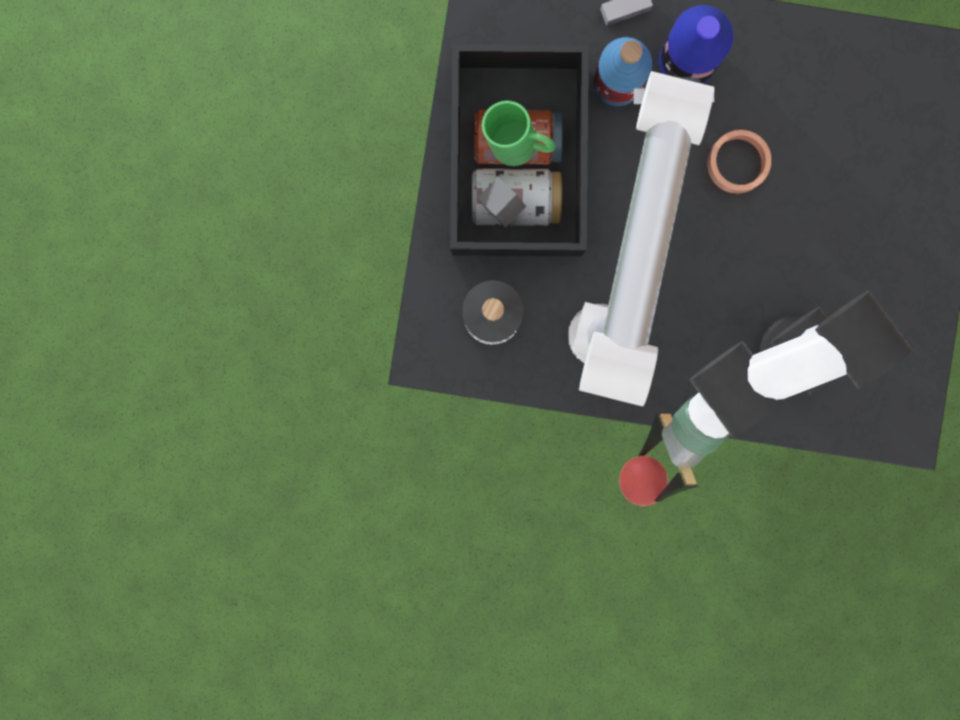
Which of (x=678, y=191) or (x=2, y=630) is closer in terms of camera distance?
(x=678, y=191)

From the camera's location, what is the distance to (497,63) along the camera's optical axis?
10.423 feet

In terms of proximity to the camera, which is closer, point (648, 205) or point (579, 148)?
point (648, 205)

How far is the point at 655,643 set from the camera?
12.820ft

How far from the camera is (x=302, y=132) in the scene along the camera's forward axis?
3.92 metres

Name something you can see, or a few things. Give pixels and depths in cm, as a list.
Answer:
- cube (501, 202): 308.2 cm

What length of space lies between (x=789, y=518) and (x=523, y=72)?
3.716ft

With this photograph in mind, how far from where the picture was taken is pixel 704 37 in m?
2.92

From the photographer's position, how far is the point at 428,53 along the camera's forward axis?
154.28 inches

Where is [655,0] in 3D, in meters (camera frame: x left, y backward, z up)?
(-0.272, -3.228, 0.557)

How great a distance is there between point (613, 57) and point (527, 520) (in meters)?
1.18

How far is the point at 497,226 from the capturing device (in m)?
3.22

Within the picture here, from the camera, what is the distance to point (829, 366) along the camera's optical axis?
272.1 centimetres

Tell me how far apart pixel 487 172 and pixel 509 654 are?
44.30 inches

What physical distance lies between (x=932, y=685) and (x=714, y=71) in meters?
1.39

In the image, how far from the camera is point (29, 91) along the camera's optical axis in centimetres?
392.1

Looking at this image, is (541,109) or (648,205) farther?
(541,109)

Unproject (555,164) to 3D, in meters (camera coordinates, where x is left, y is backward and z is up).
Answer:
(-0.117, -3.223, 0.302)
